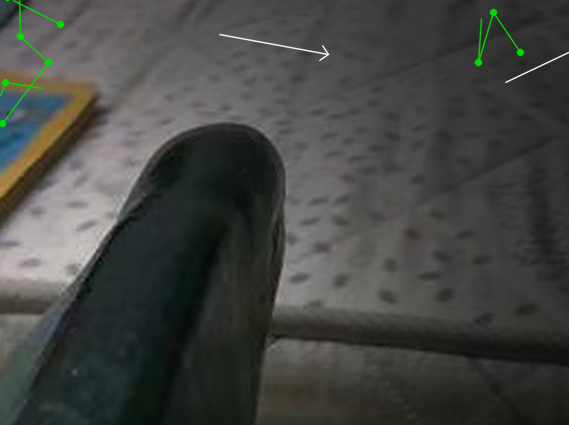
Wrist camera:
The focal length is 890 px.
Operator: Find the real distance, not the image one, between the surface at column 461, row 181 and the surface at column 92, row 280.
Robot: 13 inches
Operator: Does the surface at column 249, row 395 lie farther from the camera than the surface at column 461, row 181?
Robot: no
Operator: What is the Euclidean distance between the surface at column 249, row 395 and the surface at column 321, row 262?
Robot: 11 inches
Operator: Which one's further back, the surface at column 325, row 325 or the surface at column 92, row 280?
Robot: the surface at column 325, row 325
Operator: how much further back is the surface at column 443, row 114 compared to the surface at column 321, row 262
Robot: 3 inches
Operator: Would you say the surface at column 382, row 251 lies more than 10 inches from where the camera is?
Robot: yes
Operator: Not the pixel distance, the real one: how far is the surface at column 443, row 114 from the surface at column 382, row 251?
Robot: 4 inches
